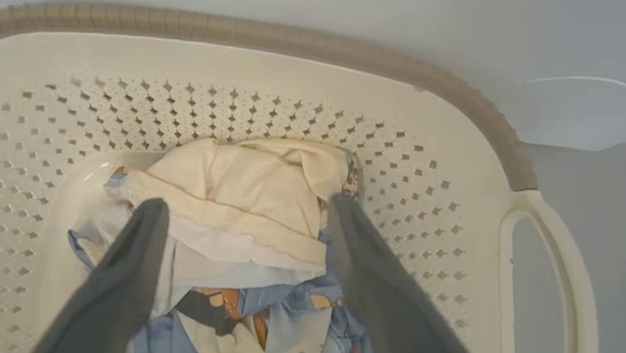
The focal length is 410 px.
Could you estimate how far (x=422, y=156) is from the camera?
0.759 feet

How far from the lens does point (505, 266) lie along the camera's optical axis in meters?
0.200

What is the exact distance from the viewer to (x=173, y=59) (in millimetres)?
185

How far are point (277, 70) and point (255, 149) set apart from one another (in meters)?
0.081

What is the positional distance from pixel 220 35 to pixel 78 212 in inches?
6.70

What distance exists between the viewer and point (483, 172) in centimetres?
20.6

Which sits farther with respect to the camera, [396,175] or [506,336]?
[396,175]

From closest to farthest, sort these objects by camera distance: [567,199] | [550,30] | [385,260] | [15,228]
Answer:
[385,260]
[550,30]
[15,228]
[567,199]

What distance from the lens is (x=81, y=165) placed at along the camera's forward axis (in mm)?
258

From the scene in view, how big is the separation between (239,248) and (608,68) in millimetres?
216

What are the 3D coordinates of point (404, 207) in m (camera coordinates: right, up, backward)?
(0.054, -0.018, -0.259)

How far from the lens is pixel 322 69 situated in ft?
0.636

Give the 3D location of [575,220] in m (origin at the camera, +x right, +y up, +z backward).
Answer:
(0.206, -0.034, -0.353)

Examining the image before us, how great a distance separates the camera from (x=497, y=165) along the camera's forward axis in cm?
19.8

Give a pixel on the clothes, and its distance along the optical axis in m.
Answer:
[236,176], 0.264 m

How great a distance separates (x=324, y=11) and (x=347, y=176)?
12.8cm

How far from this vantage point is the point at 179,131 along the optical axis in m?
0.249

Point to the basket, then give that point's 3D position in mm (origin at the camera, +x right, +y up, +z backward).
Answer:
[193,25], at (-51, 65, -167)

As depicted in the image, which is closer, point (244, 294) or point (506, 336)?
point (506, 336)
